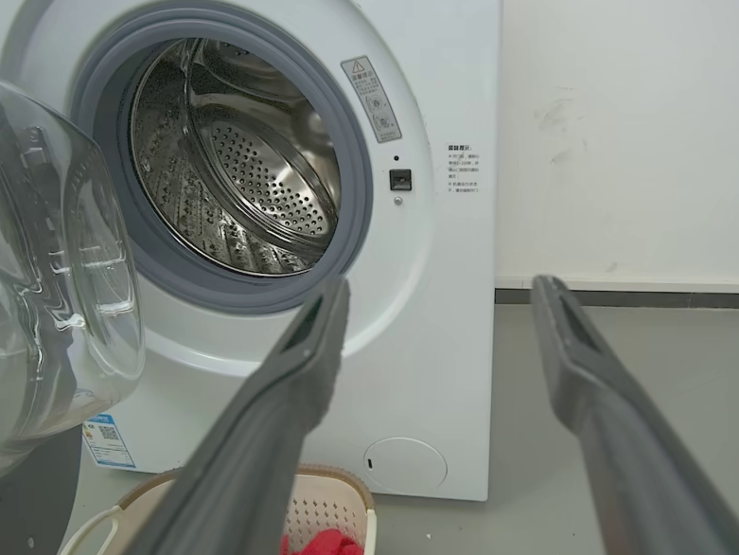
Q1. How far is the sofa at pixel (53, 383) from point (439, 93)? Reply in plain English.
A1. I don't see the sofa anywhere in the frame.

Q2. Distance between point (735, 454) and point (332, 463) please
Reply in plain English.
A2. Around 0.642 meters, point to point.

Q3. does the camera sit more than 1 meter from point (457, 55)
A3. No

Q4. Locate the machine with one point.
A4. (435, 69)

